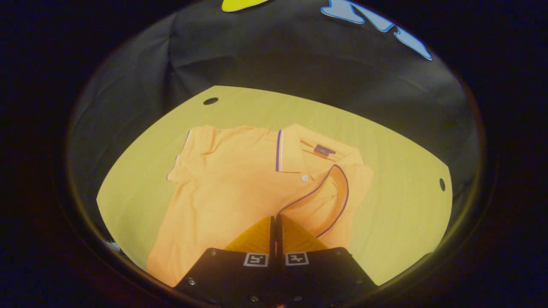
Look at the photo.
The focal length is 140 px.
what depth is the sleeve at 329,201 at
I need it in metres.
0.178 metres or so.
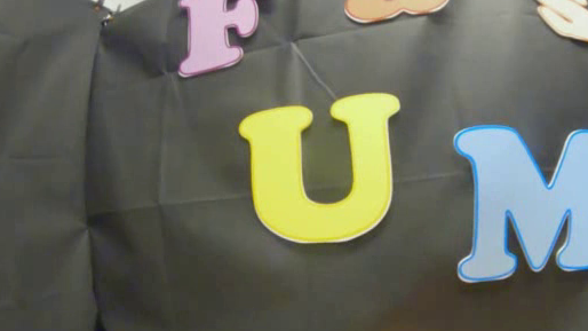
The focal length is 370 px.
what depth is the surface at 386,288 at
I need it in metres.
0.646 metres or so.
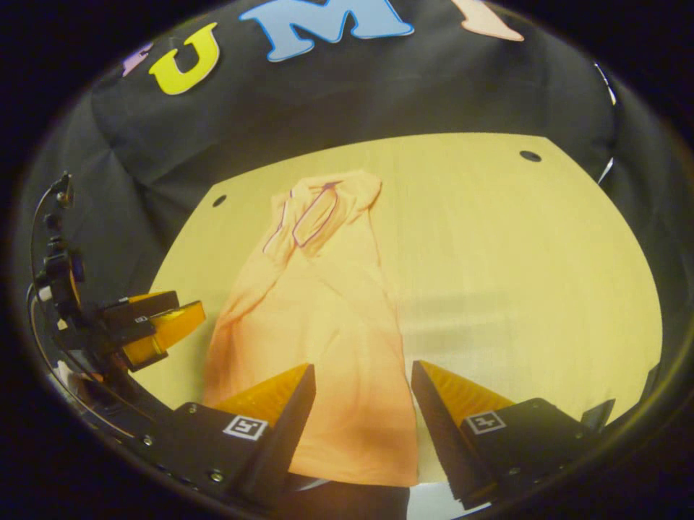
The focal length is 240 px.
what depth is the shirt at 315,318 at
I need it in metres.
0.261 metres or so.
